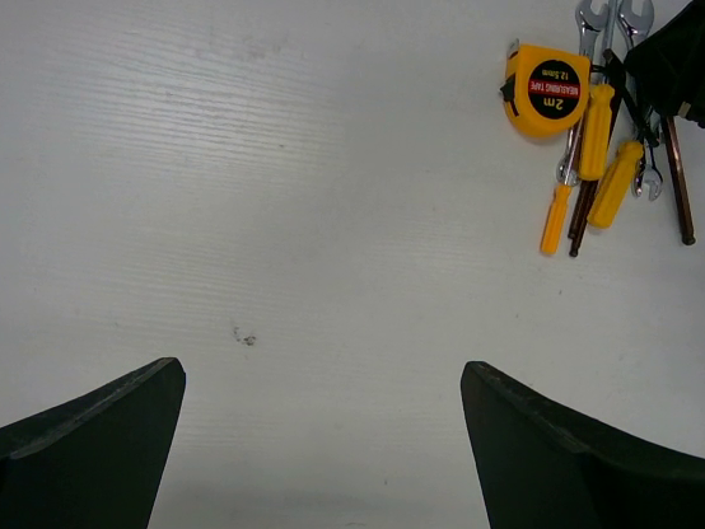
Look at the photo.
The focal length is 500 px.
Question: In this picture, the tape measure is left of the gripper or right?
Answer: Right

